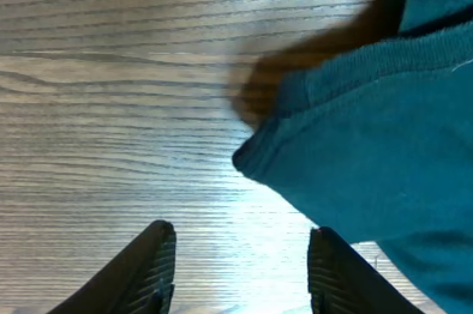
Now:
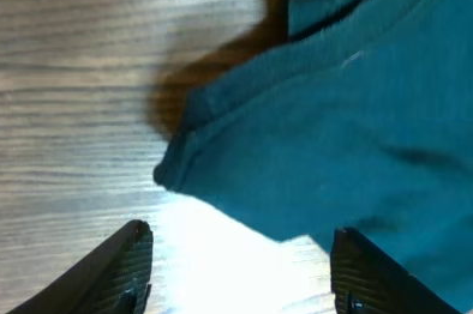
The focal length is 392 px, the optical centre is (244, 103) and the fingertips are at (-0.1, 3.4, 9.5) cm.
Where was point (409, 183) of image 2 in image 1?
out of view
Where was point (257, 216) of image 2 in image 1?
[328, 215]
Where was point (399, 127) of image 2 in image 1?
out of view
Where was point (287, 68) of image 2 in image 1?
[393, 63]
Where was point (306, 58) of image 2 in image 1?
[417, 55]
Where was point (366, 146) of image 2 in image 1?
[460, 155]
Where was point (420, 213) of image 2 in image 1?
out of view
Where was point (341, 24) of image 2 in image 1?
[467, 25]
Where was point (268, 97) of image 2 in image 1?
[366, 91]
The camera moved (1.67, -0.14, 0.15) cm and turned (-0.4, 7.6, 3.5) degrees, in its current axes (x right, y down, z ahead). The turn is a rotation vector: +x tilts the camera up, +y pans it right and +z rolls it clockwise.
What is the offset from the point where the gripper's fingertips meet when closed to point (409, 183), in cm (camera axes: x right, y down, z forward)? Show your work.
Same point in image 1: out of view, so can't triangulate
Depth ~ 19.6 cm
Right of the camera = (x - centre x) * depth / focal length = (409 - 244) * 19.6 / 392 = 8.3 cm
Down from the camera = (y - centre y) * depth / focal length = (183 - 103) * 19.6 / 392 = 4.0 cm
Offset = (right, down, depth) - fingertips = (8.3, 4.0, 19.6) - (-0.1, 3.4, 9.5) = (8.4, 0.6, 10.1) cm
Between the fingers? no
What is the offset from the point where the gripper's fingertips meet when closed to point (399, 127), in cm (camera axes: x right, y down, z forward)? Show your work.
Same point in image 1: out of view, so can't triangulate
Depth ~ 18.3 cm
Right of the camera = (x - centre x) * depth / focal length = (399 - 244) * 18.3 / 392 = 7.2 cm
Down from the camera = (y - centre y) * depth / focal length = (127 - 103) * 18.3 / 392 = 1.1 cm
Offset = (right, down, depth) - fingertips = (7.2, 1.1, 18.3) - (-0.1, 3.4, 9.5) = (7.3, -2.3, 8.8) cm
Between the fingers? no
